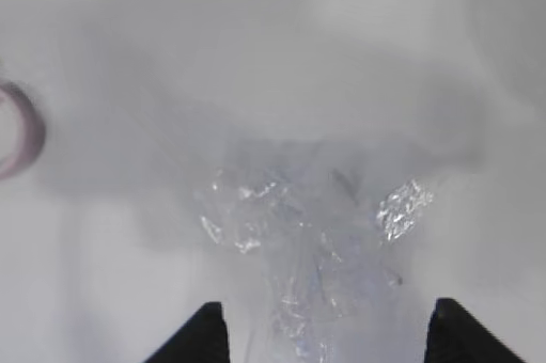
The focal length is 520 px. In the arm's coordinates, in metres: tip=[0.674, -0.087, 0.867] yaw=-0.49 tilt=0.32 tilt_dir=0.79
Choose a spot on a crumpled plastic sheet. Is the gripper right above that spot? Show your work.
Crumpled plastic sheet: at (302, 290)
Where the gripper would land: (304, 251)
Gap right in the image ≈ -0.001 m
Gap up in the image ≈ -0.014 m
Image right, in the arm's axes = (cos(yaw), sin(yaw)) = (cos(-0.49), sin(-0.49)) = (0.882, -0.471)
Image up, in the arm's axes = (-sin(yaw), cos(yaw)) = (0.471, 0.882)
Move = gap right · image right + gap up · image up = -0.001 · (0.882, -0.471) + (-0.014) · (0.471, 0.882) = (-0.007, -0.012) m
New position = tip + move = (0.674, -0.087) + (-0.007, -0.012) = (0.667, -0.099) m
Distance to move = √((-0.007)² + (-0.012)²) = 0.014 m
Lined up (within 0.02 m)? 0.014 < 0.02, so yes
